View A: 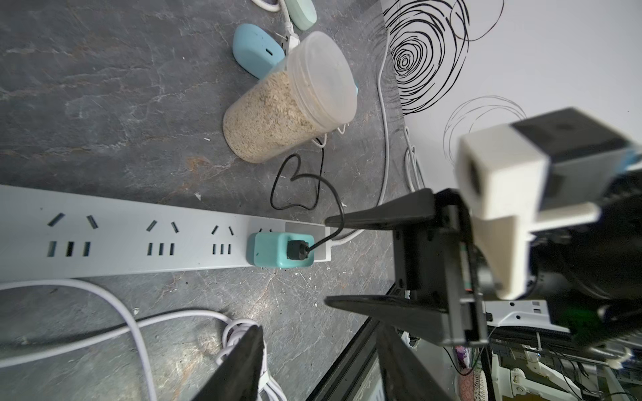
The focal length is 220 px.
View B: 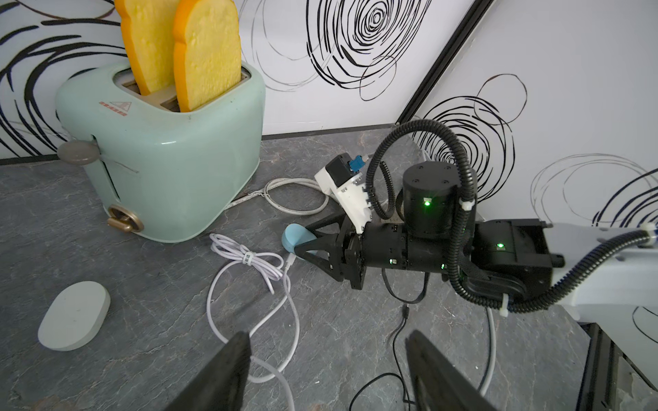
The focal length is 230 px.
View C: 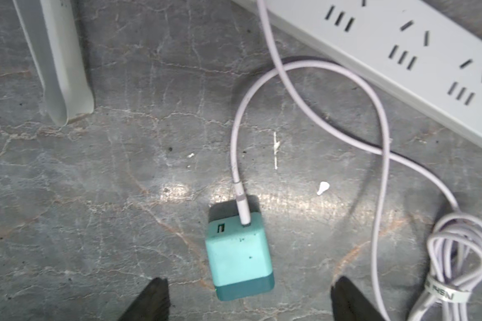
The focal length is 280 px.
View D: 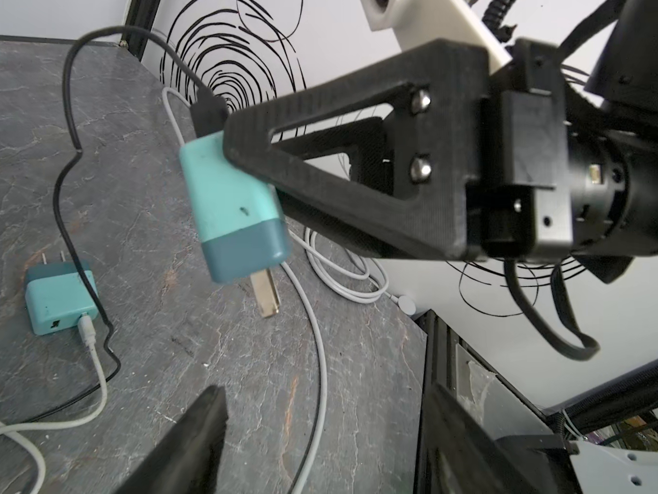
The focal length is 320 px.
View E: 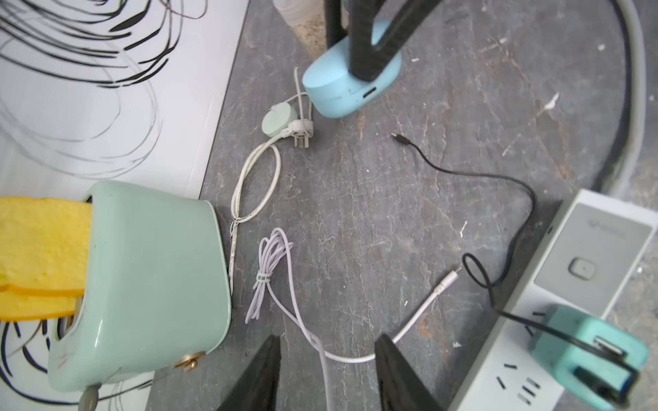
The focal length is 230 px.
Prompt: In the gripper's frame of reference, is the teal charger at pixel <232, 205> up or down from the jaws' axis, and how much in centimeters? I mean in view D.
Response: 4.1 cm up

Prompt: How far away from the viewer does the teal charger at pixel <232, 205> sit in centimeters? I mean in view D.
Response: 10.4 cm

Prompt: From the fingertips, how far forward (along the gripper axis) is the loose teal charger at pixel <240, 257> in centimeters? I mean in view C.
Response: 6.5 cm

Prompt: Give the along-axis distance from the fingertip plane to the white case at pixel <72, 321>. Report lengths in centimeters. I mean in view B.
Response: 9.2 cm

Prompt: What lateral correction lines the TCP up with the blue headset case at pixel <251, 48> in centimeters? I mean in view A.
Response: 7.0 cm to the left

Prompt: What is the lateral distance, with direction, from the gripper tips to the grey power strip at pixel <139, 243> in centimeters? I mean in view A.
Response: 11.5 cm to the left

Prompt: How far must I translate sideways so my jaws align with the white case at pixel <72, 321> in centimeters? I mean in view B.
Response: 25.0 cm to the left

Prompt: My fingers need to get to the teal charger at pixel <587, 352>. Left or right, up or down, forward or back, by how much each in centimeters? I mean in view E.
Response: 13.8 cm to the right, 3.1 cm down and 1.4 cm forward

